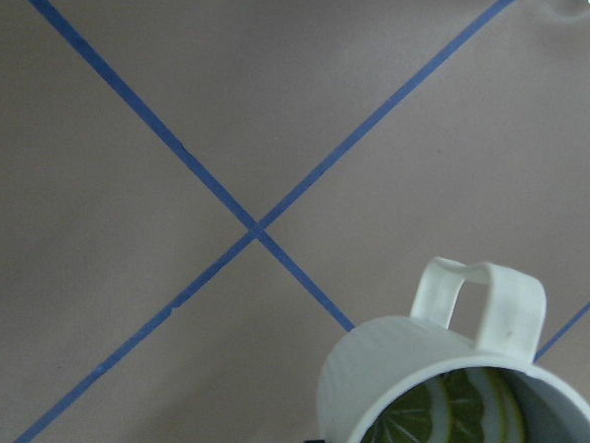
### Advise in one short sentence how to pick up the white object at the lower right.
Grip it firmly by the handle and keep it steady so that what's inside doesn't fall out.

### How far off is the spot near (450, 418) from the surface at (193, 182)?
270 mm

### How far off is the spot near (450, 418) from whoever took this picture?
216 mm

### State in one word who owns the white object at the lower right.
Unknown

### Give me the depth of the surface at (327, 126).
424 mm

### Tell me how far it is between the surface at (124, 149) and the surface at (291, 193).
147 mm

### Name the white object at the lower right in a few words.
A white mug

